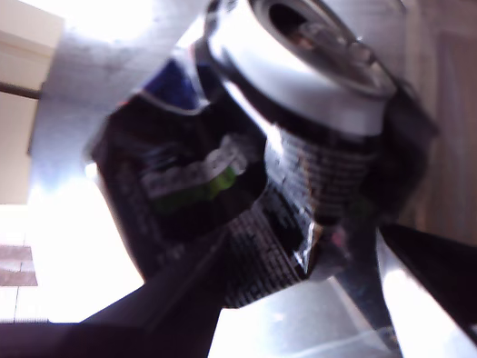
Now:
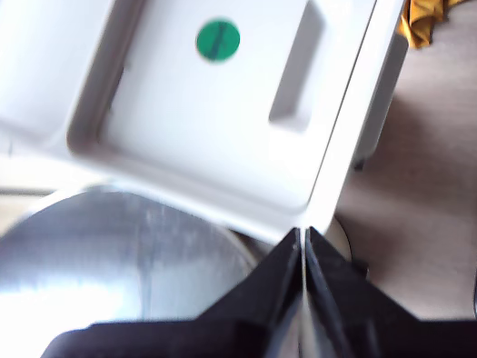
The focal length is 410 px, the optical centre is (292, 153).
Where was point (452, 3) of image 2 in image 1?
out of view
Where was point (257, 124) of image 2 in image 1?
out of view
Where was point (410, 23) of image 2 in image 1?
out of view
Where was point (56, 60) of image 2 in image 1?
out of view
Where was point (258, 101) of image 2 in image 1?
out of view
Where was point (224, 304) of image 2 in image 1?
on the gripper
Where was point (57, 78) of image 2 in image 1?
out of view
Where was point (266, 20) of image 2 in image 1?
out of view
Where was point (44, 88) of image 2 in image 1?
out of view
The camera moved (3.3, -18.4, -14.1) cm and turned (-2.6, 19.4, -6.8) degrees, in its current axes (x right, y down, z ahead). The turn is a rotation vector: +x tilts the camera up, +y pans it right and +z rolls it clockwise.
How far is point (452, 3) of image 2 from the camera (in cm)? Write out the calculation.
Match in image 1: out of view, so can't triangulate
Depth by eye ≈ 88.4 cm
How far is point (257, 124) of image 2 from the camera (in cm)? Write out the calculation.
Match in image 1: out of view, so can't triangulate
Depth by eye ≈ 29.2 cm
